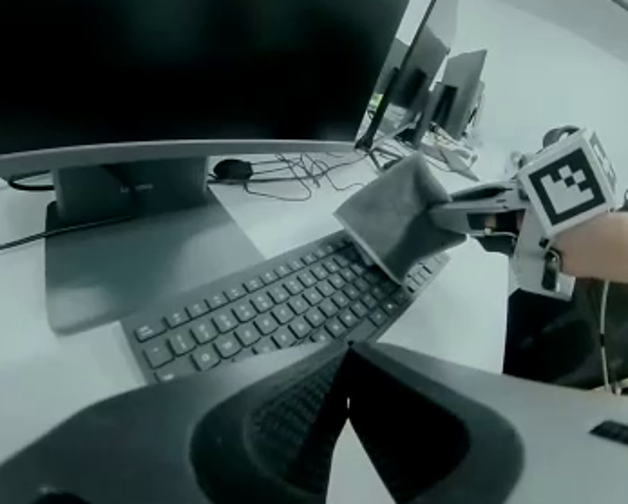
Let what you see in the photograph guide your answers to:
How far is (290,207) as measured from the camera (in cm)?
42.7

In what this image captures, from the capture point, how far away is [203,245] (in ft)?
0.989

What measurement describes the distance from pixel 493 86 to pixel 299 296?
12.071ft

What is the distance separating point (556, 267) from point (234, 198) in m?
0.418

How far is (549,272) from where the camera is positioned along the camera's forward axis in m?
0.223

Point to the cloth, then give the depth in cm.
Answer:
[395,218], 31.4 cm

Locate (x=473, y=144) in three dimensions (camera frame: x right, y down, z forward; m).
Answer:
(1.246, -0.825, 1.809)

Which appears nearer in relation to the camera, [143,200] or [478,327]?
[143,200]

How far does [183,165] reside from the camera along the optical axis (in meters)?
0.298

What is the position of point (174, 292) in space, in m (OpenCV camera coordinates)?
(-0.131, 0.040, 0.248)

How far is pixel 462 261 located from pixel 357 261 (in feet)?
0.744

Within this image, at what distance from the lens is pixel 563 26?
1711mm

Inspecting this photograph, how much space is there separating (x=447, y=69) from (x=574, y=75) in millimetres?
2783

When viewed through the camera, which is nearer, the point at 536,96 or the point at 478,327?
the point at 478,327

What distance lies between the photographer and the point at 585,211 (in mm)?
161

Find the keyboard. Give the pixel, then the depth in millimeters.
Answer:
(268, 307), 250 millimeters

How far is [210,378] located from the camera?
80mm

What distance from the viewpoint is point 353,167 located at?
64.2cm

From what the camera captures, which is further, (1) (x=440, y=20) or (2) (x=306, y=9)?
(1) (x=440, y=20)
